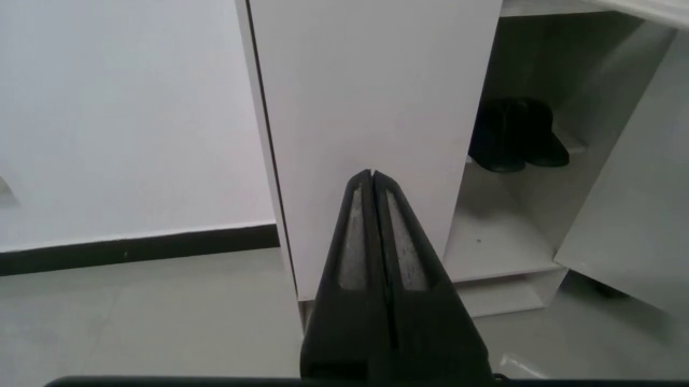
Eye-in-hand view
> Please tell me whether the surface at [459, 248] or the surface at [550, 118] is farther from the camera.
the surface at [459, 248]
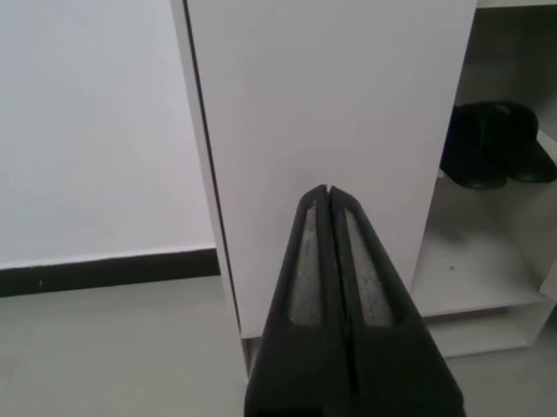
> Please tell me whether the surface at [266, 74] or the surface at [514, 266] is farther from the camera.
the surface at [514, 266]
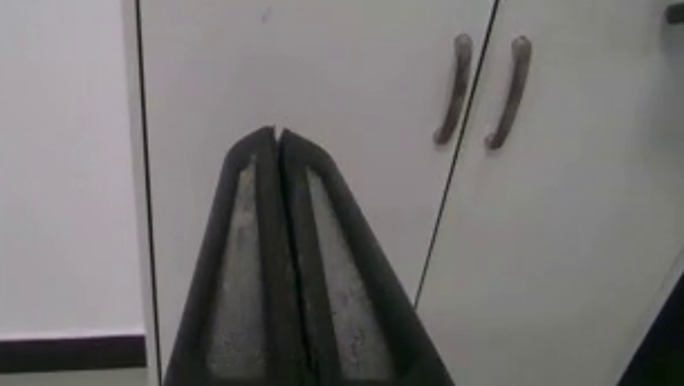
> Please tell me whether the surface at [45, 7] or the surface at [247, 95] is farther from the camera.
the surface at [45, 7]
